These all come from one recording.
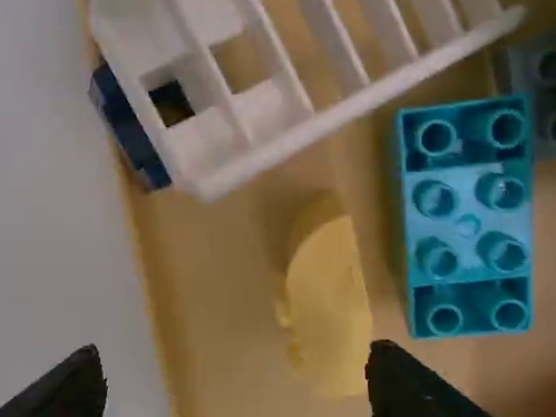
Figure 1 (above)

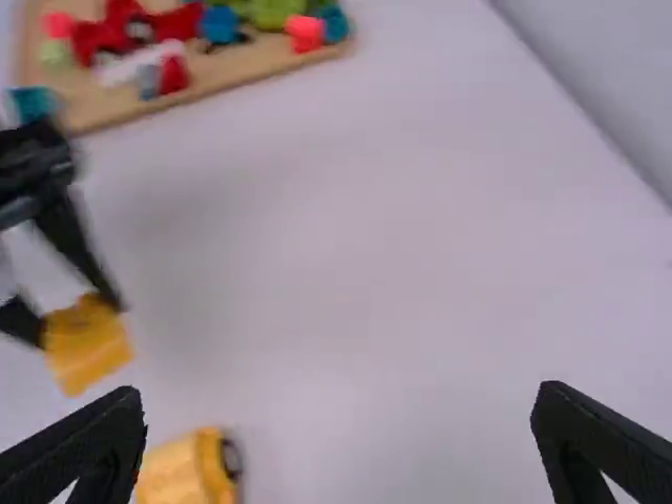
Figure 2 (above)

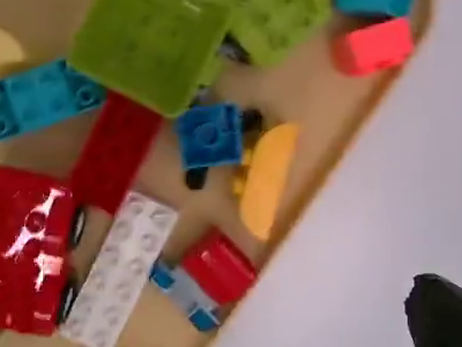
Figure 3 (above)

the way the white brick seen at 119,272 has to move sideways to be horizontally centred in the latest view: right.
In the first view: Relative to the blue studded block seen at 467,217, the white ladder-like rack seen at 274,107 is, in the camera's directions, 6 centimeters left, 2 centimeters up and 3 centimeters back.
